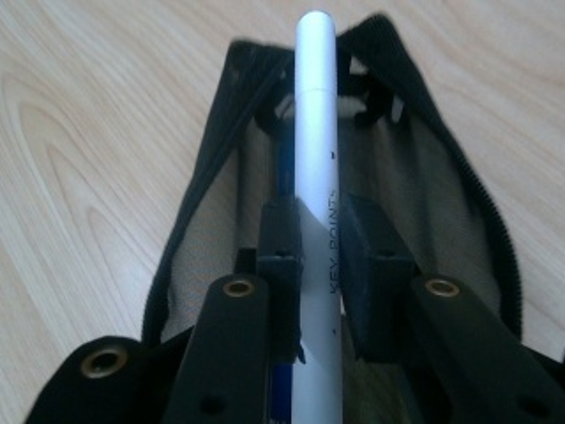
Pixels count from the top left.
- the spot at pixel x=75, y=290 depth beyond the spot at pixel x=219, y=128: 63 millimeters
- the spot at pixel x=7, y=191 depth value: 208 millimeters
- depth to the spot at pixel x=320, y=43: 120 millimeters
- closest between the spot at pixel x=150, y=186 and the spot at pixel x=392, y=294: the spot at pixel x=392, y=294
